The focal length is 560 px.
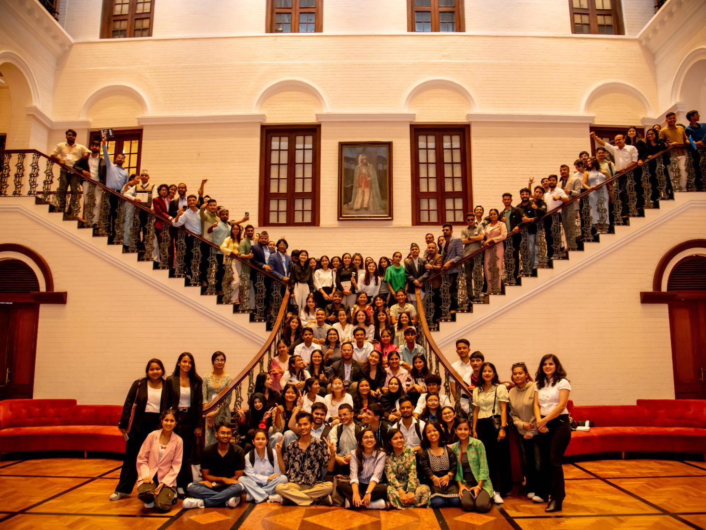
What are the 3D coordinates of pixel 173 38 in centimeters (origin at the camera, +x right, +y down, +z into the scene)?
(-394, -498, 1234)

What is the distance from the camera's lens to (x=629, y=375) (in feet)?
28.2

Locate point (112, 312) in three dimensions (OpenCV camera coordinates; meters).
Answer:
(-3.88, 0.77, 9.07)

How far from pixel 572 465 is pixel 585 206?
391 centimetres

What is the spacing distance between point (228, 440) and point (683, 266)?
753 cm

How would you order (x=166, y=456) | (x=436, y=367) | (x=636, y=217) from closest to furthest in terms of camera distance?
(x=166, y=456), (x=436, y=367), (x=636, y=217)

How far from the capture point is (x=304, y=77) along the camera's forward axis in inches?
474

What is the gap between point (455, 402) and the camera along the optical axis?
262 inches

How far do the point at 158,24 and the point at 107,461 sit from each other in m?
9.55

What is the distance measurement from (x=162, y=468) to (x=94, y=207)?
541cm

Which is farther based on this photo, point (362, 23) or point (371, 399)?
point (362, 23)

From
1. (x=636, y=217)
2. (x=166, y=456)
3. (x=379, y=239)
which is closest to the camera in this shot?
(x=166, y=456)

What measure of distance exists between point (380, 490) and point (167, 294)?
16.6 feet

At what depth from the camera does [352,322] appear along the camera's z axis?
8.03m

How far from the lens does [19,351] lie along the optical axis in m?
9.23

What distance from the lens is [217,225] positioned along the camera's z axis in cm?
914

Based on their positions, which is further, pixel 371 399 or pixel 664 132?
pixel 664 132

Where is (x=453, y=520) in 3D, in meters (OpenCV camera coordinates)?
(0.91, 2.31, 5.03)

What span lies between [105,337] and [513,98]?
30.3ft

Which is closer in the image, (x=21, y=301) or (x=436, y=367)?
(x=436, y=367)

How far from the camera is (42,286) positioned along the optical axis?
9.27 meters

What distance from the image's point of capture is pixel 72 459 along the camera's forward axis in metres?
7.57

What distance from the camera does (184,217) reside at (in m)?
8.93
